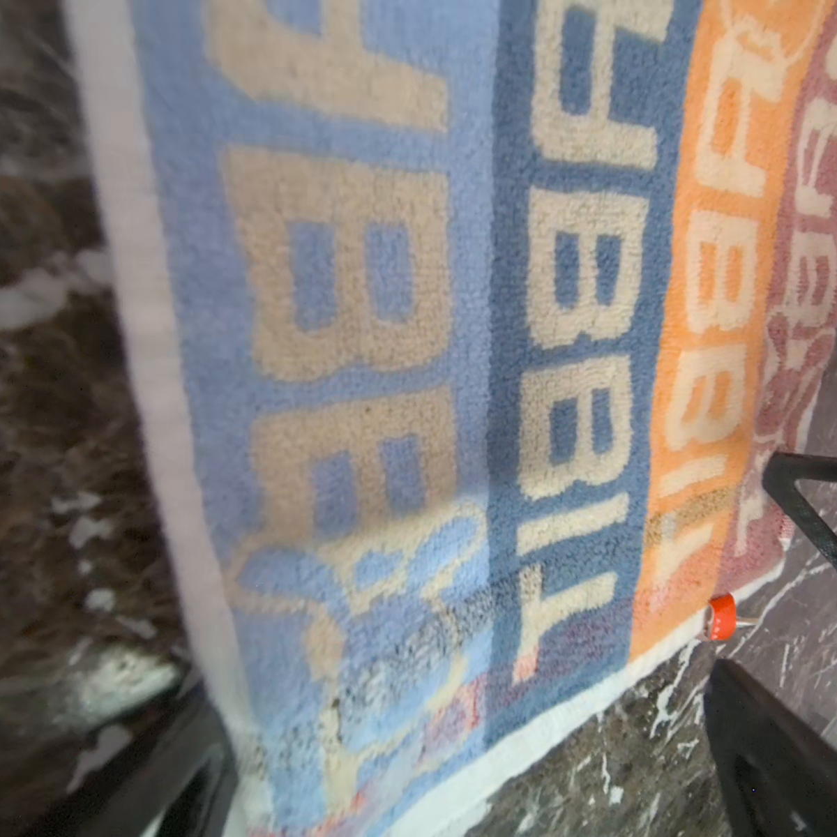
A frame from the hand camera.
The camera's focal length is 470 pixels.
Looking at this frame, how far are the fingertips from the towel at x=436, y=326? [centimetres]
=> about 6.9 centimetres
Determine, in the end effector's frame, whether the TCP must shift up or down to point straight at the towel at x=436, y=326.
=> up
